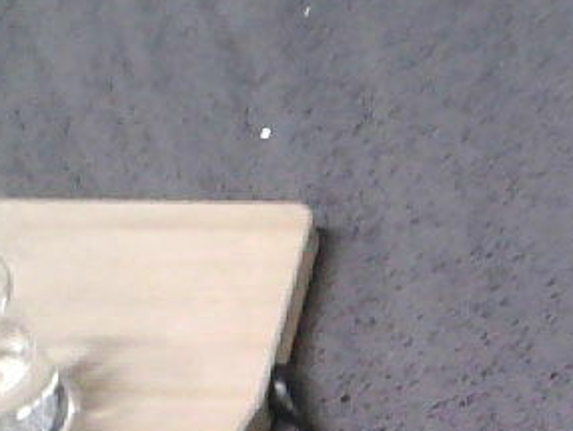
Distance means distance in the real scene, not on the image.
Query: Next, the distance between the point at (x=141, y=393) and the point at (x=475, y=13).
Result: 28.7 cm
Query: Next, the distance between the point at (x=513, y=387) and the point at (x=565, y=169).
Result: 12.1 cm
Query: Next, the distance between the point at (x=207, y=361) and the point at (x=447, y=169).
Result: 14.5 cm
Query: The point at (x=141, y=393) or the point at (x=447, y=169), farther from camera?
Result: the point at (x=447, y=169)
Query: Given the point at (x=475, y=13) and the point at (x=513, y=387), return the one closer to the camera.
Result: the point at (x=513, y=387)
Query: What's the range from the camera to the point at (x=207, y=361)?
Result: 34.2 cm
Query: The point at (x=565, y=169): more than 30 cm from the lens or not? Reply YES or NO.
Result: YES
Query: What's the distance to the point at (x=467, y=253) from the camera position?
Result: 38.3 cm
